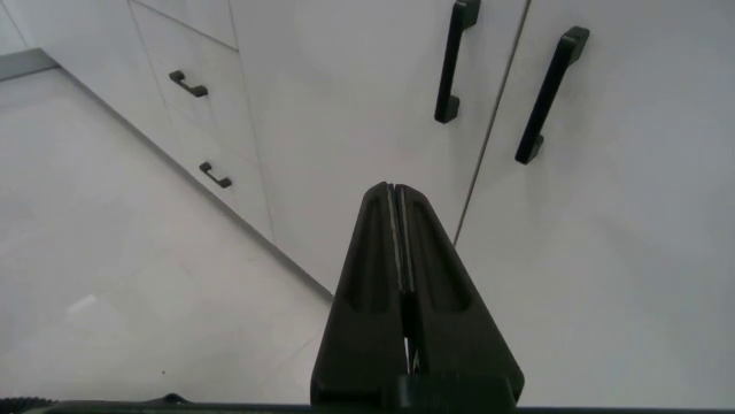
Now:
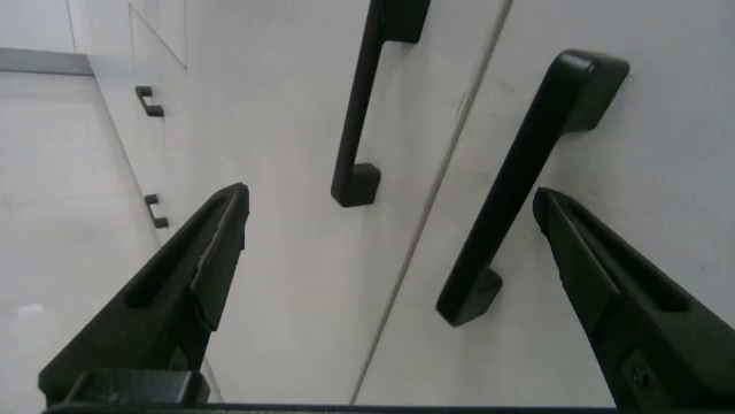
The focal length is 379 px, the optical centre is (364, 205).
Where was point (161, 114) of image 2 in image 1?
[205, 93]
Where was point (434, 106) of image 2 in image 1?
[491, 57]
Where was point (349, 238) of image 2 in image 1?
[441, 142]
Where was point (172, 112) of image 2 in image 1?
[219, 89]
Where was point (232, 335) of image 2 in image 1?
[336, 240]
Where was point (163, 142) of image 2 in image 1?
[211, 115]
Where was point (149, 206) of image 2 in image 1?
[207, 172]
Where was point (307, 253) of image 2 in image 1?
[406, 161]
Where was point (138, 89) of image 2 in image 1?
[171, 75]
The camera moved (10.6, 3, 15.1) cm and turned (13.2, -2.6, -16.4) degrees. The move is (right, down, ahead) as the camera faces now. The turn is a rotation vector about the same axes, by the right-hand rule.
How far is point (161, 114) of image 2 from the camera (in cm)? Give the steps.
In image 1: (205, 93)
Lens distortion: small
With the camera's turn undone = (205, 93) rotated by (-13.2, 2.6, 16.4) degrees = (256, 149)
Parallax in x = 256 - 161 = 95 px
Pixels from centre = 256 - 364 = -108 px
Depth = (focal length · move right - pixels from centre · move ahead) / parallax = (379 · 10.6 - (-108) · 15.1) / 95 = (4017.4 - (-1630.8)) / 95 = 5648.2 / 95 = 59.5 cm
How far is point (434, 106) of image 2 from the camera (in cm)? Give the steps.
In image 1: (491, 57)
Lens distortion: small
With the camera's turn undone = (491, 57) rotated by (-13.2, 2.6, 16.4) degrees = (527, 190)
Parallax in x = 527 - 434 = 93 px
Pixels from centre = 527 - 364 = 163 px
Depth = (focal length · move right - pixels from centre · move ahead) / parallax = (379 · 10.6 - 163 · 15.1) / 93 = (4017.4 - 2461.3) / 93 = 1556.1 / 93 = 16.7 cm
